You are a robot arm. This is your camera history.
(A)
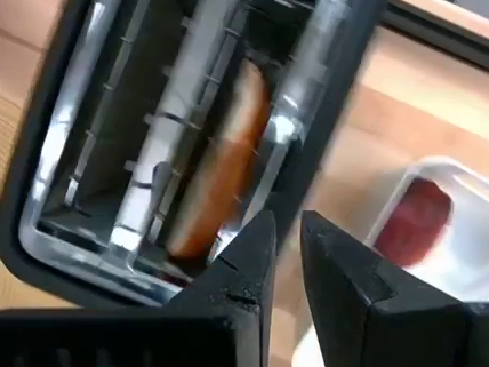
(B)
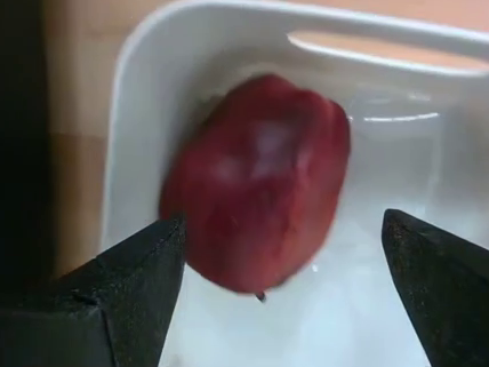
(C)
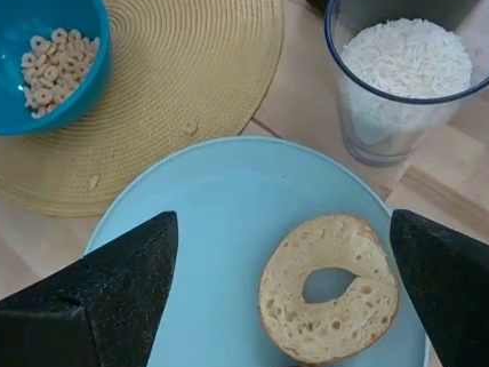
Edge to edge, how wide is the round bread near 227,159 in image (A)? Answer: 2 cm
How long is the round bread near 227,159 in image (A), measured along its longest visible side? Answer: 9 cm
